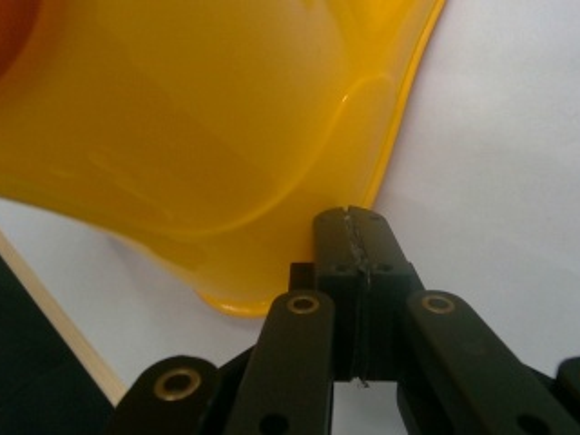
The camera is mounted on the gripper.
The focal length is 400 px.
Who is nearer to the camera, point (381, 252) or point (443, 104)?
=> point (381, 252)
Who is nearer to the camera, point (544, 357) or point (421, 225)?
=> point (544, 357)
Who is nearer to the camera, point (502, 67) or point (100, 292)?
=> point (502, 67)
